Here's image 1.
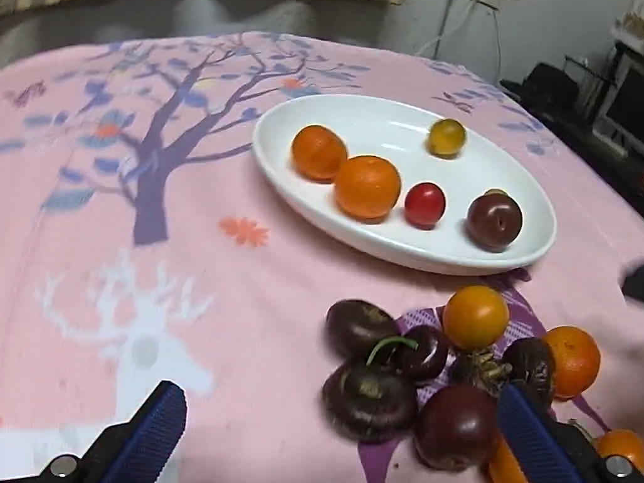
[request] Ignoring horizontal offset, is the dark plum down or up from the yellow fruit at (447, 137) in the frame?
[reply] Down.
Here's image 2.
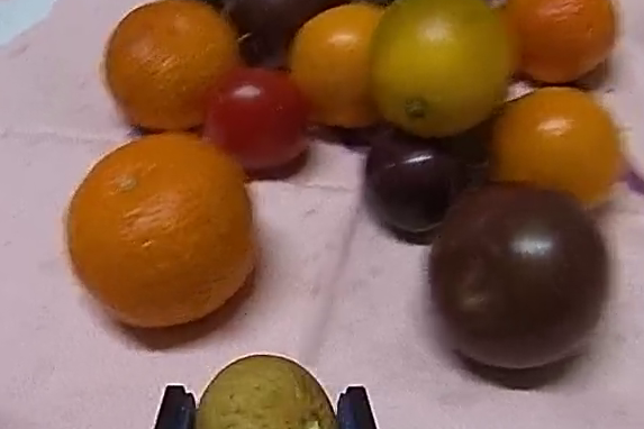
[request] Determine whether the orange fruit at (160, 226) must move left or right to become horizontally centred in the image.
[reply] Right.
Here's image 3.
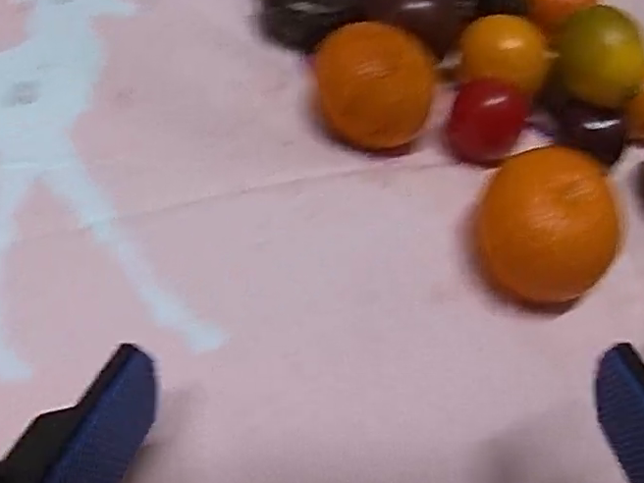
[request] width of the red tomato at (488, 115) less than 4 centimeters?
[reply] Yes.
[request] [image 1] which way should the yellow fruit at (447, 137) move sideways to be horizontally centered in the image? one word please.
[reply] Left.
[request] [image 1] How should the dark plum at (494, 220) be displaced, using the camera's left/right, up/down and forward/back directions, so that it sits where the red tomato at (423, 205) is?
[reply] Left 5.0 centimeters, then up 1.0 centimeters, then forward 0.5 centimeters.
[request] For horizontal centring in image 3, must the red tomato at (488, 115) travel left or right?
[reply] Left.
